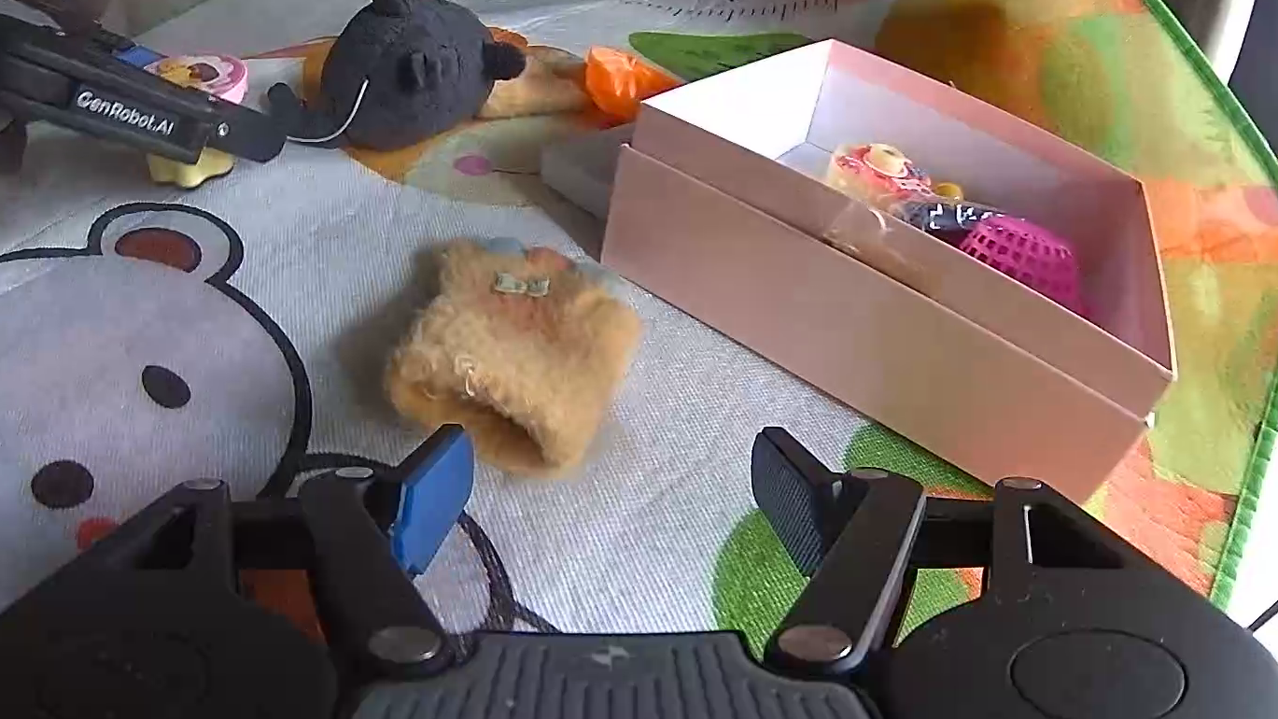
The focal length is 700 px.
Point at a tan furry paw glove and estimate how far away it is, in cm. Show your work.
Position in the image: (512, 357)
Opposite edges: (417, 310), (617, 395)
Apparent size = √((617 − 417)² + (395 − 310)²) = 217 px
Real size ≈ 6.0 cm
Distance from the camera = focal length × real size ÷ apparent size = 700 × 6.0 ÷ 217 = 19.4 cm
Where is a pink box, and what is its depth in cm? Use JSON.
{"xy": [880, 288], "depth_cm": 19.4}
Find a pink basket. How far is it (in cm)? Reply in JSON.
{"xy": [1023, 245], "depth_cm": 26.1}
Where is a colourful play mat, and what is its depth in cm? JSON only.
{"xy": [132, 344], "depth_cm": 18.3}
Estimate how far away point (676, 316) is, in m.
0.246
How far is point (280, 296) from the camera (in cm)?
21.7
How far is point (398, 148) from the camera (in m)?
0.309
